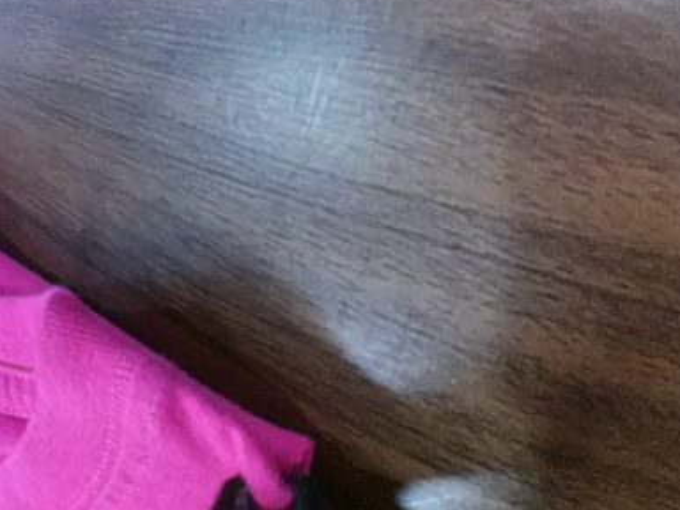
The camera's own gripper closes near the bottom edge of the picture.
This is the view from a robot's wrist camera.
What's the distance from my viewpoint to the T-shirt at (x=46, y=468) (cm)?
12 cm

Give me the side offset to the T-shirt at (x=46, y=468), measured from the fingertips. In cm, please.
5 cm to the left

